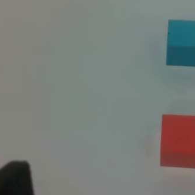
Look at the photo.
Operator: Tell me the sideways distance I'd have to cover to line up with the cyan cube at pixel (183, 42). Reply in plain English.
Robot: That's 5.1 cm to the right.
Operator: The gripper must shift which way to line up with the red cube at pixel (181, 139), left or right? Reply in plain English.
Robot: Right.
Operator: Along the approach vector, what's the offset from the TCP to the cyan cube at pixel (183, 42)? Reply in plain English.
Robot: 30.1 cm or so.
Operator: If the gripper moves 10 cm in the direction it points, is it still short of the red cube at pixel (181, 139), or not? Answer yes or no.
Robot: yes
